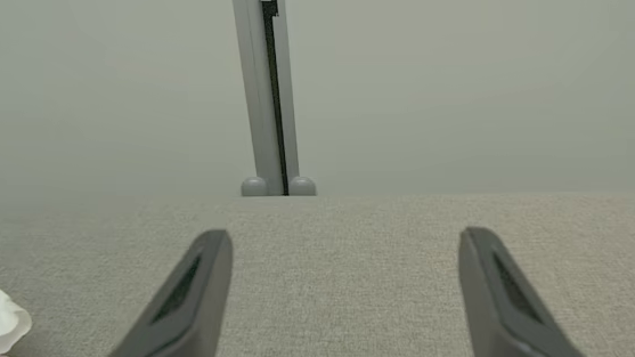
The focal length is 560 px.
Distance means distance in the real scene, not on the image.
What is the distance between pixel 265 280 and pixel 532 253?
0.179 meters

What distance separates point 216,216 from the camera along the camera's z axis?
460 mm

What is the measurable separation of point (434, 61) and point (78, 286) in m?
0.546

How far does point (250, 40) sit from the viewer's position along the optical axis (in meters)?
0.765

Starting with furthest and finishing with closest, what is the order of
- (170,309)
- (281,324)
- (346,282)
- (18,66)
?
(18,66) > (346,282) > (281,324) > (170,309)

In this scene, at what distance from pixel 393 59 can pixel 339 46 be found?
0.247 feet

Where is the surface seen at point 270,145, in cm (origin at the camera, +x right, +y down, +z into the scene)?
(-6.8, -4.8, 83.0)

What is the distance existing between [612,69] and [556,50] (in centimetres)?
8.0

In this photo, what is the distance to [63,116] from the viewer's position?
83.5cm

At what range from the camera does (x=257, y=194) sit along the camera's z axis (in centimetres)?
85.1

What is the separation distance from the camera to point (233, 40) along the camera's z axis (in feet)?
2.510

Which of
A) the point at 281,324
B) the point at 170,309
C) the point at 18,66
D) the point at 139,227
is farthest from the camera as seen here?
the point at 18,66

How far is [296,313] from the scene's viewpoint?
0.321m

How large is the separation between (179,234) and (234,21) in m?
0.412

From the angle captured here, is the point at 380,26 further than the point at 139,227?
Yes

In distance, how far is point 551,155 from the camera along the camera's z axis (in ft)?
2.588

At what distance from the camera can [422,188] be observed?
2.727 feet

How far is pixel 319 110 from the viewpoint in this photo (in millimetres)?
796

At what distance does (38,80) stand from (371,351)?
713 millimetres

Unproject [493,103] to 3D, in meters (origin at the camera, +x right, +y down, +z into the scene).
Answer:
(0.240, -0.102, 0.766)

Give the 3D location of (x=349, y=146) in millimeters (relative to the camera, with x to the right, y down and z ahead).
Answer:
(47, -45, 815)

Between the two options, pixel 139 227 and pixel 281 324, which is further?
pixel 139 227

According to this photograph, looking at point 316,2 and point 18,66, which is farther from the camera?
point 18,66
